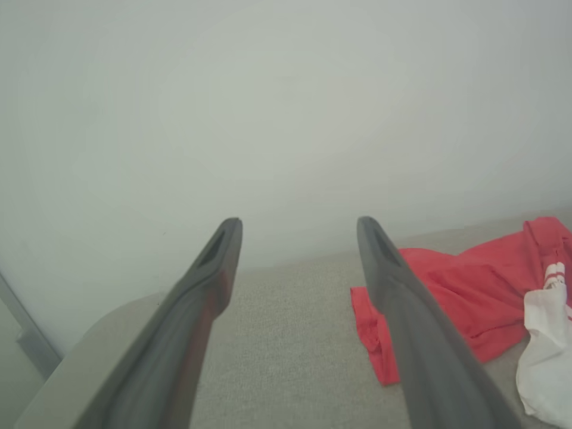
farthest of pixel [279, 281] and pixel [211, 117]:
pixel [211, 117]
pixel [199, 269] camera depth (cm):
8
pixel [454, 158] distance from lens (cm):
58
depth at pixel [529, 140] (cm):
56
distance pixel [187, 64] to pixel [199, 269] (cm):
54
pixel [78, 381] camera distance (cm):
37
